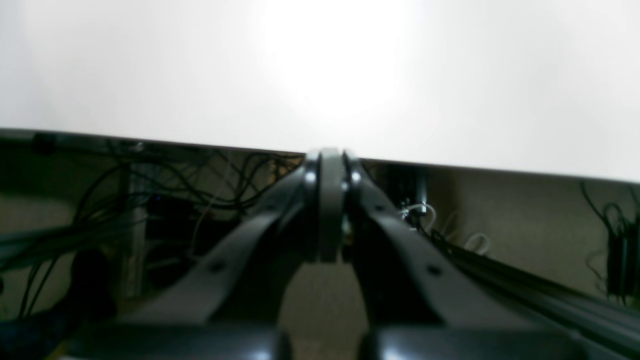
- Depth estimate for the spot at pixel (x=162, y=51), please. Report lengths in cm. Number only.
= 16.0
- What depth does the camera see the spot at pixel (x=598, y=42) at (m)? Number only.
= 0.158
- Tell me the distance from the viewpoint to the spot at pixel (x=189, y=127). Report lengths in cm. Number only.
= 15.8
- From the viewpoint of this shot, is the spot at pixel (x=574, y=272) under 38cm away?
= nope
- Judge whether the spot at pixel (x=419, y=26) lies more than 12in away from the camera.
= nope
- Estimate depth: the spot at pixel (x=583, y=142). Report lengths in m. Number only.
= 0.157
